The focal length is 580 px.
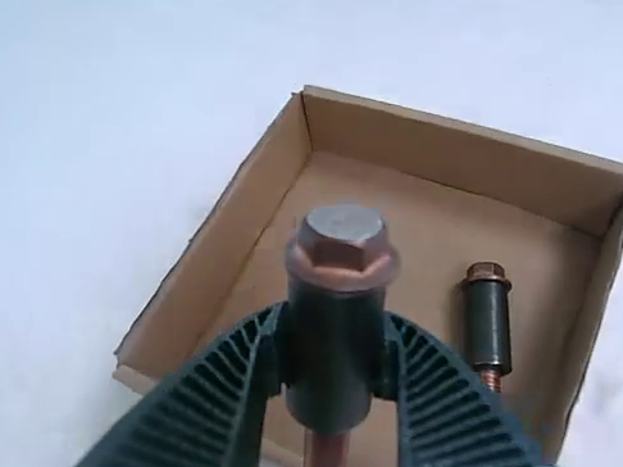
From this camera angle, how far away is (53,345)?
28.2 cm

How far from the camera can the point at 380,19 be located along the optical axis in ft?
1.18

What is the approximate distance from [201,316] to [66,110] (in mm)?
189

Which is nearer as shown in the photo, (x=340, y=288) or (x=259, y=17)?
(x=340, y=288)

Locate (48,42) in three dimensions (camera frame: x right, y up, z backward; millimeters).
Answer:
(-183, 132, -415)

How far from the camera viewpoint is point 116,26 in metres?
0.41

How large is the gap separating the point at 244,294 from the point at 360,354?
0.16 metres

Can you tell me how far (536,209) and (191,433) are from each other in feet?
0.70

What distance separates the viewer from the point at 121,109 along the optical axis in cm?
36.3

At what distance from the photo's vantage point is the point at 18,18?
439 mm

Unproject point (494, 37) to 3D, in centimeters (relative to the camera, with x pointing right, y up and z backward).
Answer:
(10.6, 11.4, -33.1)

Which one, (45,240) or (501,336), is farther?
(45,240)

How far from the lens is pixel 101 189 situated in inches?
12.99

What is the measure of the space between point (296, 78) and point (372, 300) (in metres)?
0.26

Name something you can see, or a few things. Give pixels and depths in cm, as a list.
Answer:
- cardboard box (465, 152): 25.9 cm
- sleeved bolt (337, 304): 10.6 cm

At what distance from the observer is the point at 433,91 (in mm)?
318

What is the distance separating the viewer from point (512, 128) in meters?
0.29

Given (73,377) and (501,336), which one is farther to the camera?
(73,377)
